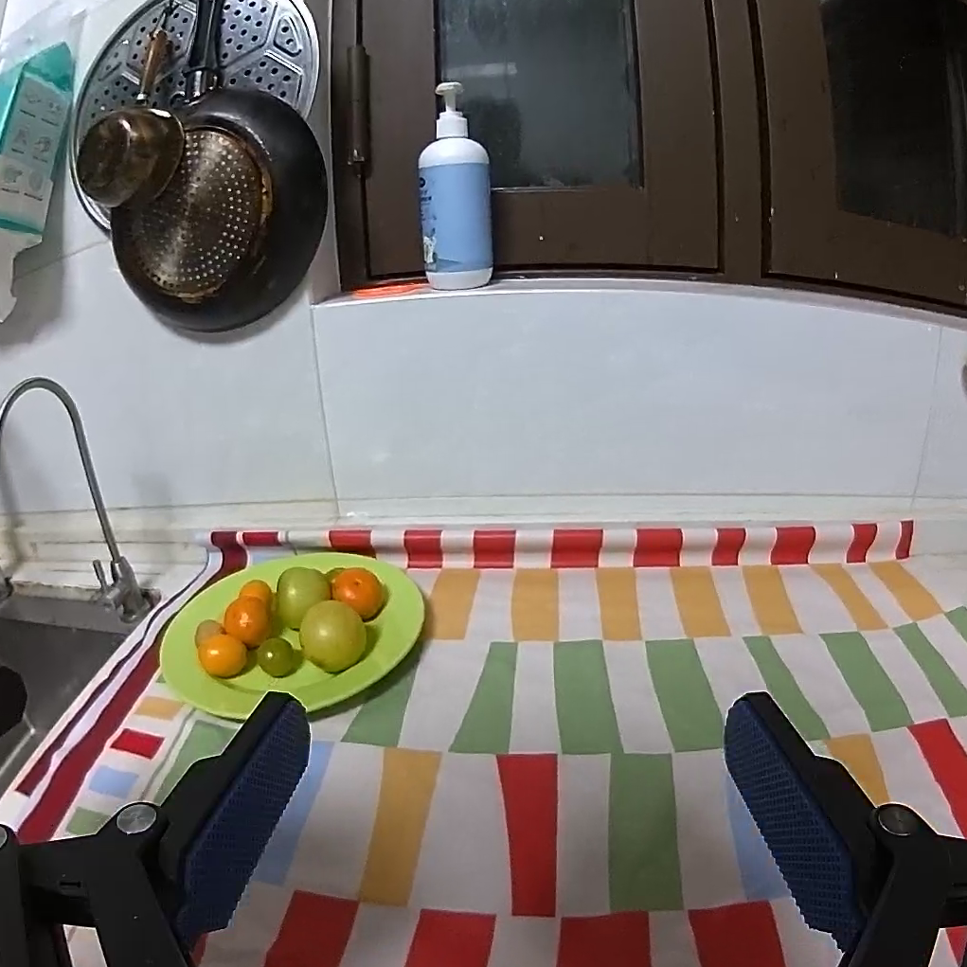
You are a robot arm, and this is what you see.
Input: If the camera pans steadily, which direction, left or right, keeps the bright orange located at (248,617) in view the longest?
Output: Left
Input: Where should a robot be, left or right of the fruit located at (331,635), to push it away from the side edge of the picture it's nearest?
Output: Left
